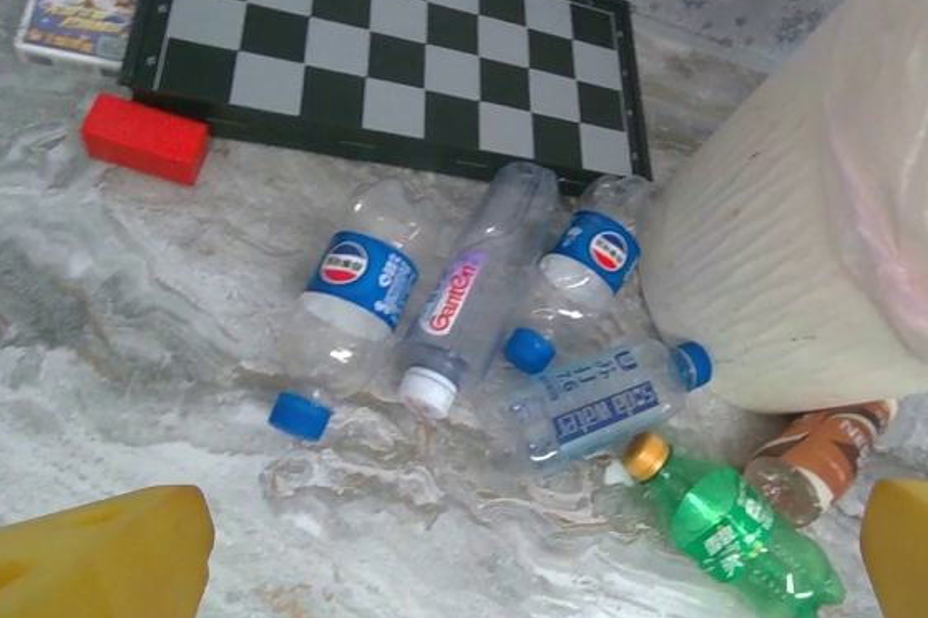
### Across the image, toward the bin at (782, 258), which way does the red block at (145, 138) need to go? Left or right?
right

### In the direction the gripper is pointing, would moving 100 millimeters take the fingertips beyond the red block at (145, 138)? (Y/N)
N.

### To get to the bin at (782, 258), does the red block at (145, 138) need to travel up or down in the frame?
down

